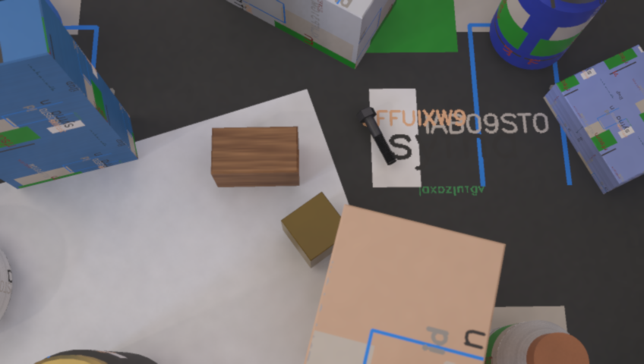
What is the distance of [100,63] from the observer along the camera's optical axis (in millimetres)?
507

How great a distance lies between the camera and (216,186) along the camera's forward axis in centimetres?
48.1

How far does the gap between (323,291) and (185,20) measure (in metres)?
0.323

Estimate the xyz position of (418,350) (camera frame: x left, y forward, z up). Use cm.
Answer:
(-3.9, 26.1, -6.8)

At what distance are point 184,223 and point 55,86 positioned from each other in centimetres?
15.3

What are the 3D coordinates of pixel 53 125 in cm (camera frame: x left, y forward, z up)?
(16.2, 39.5, 3.4)

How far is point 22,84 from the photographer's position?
0.341 m

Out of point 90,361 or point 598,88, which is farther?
point 598,88

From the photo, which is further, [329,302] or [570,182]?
[570,182]

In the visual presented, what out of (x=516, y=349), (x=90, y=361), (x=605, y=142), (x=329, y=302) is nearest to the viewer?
(x=329, y=302)

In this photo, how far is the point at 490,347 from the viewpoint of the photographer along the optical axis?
41.1 cm

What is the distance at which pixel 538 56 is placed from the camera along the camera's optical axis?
483 millimetres

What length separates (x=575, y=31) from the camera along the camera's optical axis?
452 millimetres

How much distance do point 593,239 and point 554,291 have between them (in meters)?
0.050

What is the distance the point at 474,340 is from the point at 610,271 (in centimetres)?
25.2

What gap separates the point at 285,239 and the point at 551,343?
19.6cm

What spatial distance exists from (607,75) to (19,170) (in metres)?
0.423

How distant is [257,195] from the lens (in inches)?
18.87

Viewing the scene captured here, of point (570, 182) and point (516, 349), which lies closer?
point (516, 349)

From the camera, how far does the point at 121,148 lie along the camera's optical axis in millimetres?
456

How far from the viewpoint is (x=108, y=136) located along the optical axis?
1.418ft

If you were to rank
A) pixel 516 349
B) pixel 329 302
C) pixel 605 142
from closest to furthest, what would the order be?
1. pixel 329 302
2. pixel 516 349
3. pixel 605 142

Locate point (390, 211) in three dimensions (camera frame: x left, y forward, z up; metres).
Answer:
(-0.050, 0.478, -0.022)
